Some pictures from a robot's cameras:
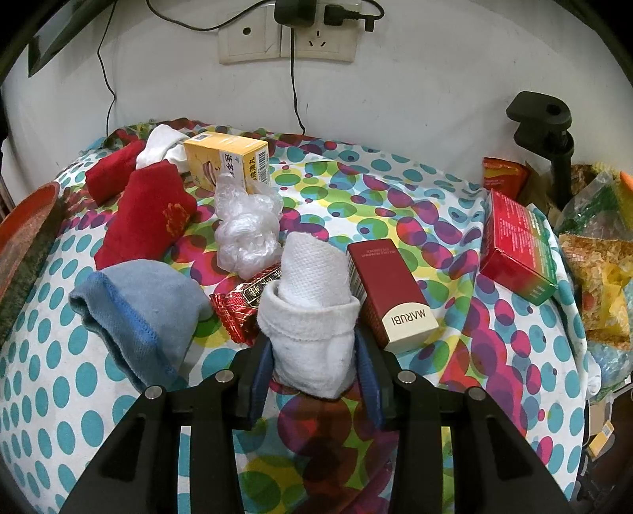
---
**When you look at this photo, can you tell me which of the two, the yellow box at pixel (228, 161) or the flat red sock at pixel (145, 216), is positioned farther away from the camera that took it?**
yellow box

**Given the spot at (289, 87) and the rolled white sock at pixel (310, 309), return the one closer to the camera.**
rolled white sock at pixel (310, 309)

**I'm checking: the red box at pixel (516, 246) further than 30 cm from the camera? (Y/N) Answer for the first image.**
N.

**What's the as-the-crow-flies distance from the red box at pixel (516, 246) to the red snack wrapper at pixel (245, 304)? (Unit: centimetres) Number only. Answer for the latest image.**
20.1

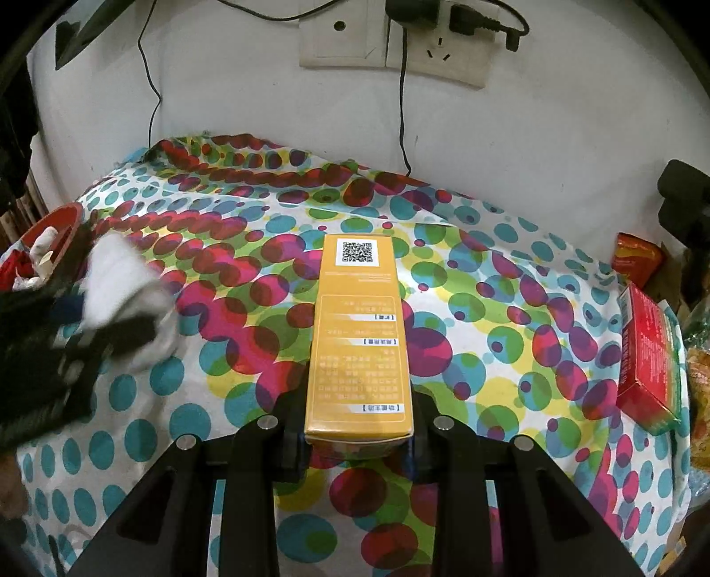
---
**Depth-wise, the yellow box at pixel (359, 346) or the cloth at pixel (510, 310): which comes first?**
yellow box

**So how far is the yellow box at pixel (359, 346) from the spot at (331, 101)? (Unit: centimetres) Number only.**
24.2

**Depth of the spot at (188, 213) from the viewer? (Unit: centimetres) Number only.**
21.8

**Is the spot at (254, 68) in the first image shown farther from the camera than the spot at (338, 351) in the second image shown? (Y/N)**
Y.

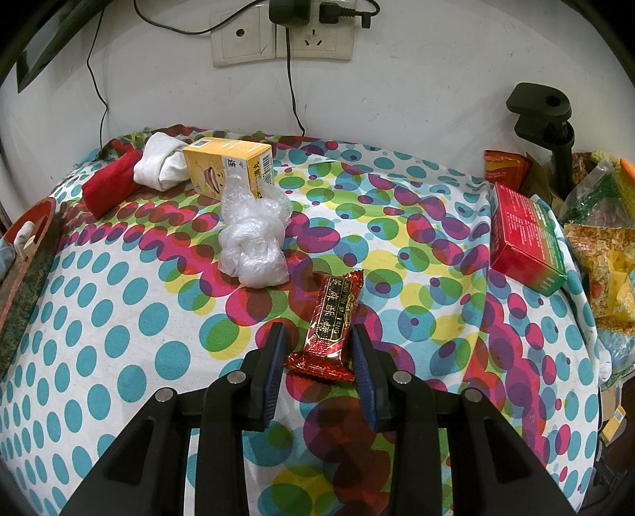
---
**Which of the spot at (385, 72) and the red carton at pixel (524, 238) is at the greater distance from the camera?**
spot at (385, 72)

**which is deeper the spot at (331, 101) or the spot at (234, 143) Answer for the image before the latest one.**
spot at (234, 143)

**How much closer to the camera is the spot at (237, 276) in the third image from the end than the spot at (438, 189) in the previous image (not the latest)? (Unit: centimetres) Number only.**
8.3

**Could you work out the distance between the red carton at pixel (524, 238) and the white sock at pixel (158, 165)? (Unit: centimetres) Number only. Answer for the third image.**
34.0

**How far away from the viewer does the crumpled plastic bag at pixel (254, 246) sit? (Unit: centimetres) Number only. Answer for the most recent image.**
13.0

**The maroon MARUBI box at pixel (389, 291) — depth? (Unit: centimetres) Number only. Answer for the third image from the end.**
11.5

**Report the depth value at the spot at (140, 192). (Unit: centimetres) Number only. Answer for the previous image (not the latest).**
24.4

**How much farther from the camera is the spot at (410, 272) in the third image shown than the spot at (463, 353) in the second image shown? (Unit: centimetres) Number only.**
2.0

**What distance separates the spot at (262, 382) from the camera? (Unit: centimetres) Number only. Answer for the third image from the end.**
8.1

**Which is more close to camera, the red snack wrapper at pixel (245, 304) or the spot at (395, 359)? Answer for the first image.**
spot at (395, 359)

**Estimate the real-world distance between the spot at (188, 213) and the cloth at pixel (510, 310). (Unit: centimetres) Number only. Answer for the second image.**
28.2

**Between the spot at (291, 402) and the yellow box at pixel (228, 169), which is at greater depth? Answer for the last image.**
yellow box at pixel (228, 169)

